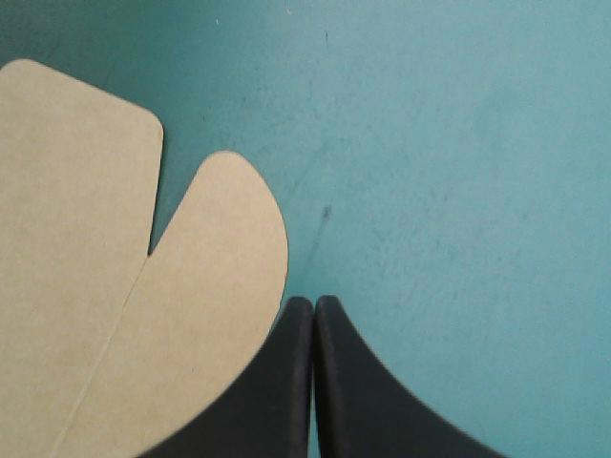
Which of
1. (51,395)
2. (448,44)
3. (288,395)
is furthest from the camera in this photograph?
(448,44)

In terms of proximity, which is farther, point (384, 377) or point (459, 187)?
point (459, 187)

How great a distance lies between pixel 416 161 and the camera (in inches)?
14.21

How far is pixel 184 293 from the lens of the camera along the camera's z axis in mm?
338

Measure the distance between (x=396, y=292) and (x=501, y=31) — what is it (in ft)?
0.737

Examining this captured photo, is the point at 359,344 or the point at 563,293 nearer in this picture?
the point at 359,344

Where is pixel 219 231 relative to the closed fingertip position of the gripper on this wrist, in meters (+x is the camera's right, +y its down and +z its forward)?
(-0.064, -0.014, 0.223)

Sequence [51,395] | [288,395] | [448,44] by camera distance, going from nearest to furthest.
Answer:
[288,395] < [51,395] < [448,44]

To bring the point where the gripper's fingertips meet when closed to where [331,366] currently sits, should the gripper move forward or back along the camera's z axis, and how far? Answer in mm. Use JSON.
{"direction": "back", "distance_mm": 37}

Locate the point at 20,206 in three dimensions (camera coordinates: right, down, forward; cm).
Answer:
(-20.3, 0.0, 34.0)

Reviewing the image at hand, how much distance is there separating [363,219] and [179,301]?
14.6 centimetres

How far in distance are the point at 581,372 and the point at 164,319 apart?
0.302 m

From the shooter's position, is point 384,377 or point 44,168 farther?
point 44,168

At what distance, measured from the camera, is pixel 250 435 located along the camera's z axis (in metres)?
0.064

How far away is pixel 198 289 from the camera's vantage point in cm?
33.9

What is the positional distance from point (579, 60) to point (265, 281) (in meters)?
0.303

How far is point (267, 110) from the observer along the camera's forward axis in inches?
14.24

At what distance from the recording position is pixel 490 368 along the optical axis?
0.341 metres

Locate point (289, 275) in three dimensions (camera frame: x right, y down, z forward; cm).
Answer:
(-1.1, 5.0, 34.4)

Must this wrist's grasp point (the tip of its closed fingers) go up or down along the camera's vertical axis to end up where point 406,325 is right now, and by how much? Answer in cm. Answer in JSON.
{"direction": "down", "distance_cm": 5.4}

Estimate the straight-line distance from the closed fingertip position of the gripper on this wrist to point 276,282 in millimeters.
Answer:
223

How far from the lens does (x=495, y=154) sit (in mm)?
364

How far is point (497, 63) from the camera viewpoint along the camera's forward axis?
0.375 meters

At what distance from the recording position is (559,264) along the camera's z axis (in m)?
0.354

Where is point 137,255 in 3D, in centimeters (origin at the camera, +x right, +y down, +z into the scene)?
(-11.9, 3.5, 34.0)

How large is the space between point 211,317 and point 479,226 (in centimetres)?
20.9

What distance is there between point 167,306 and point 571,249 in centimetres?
30.0
